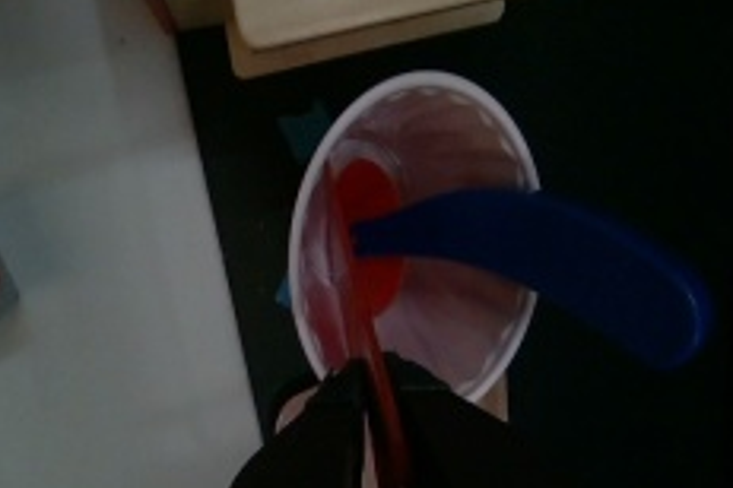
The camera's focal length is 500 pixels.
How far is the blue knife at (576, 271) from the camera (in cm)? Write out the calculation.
Physical span ≈ 12.2 cm
Edge pixels: (405, 206), (710, 323)
Apparent span = √((710 - 405)² + (323 - 206)²) = 327 px
Depth = focal length · physical span / apparent span = 500 · 12.2 / 327 = 18.7 cm
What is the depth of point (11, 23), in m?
0.233
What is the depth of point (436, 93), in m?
0.197
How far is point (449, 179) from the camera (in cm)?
23.8
